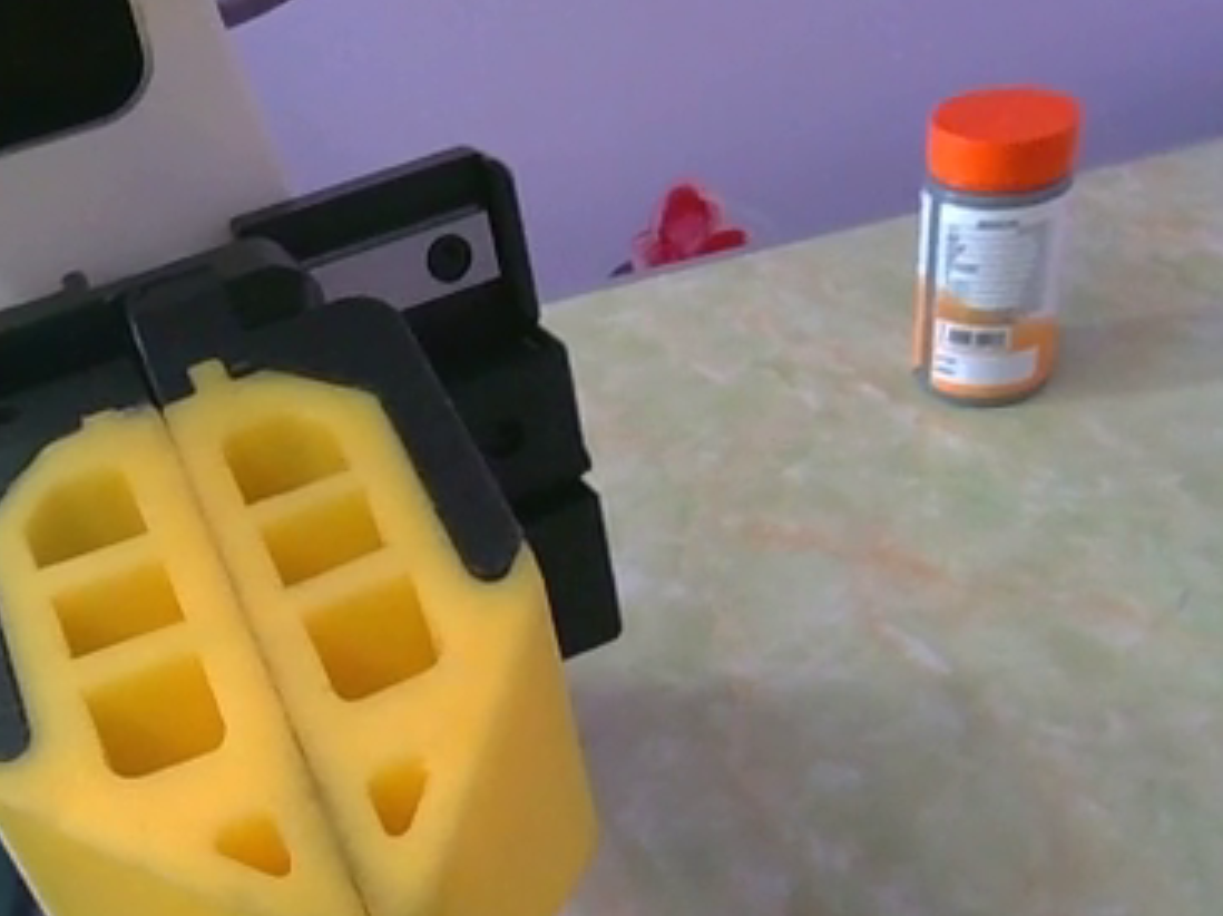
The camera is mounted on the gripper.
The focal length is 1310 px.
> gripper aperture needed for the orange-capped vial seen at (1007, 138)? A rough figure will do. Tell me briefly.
0.05 m wide.
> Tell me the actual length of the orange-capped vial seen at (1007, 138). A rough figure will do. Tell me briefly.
0.12 m end to end.
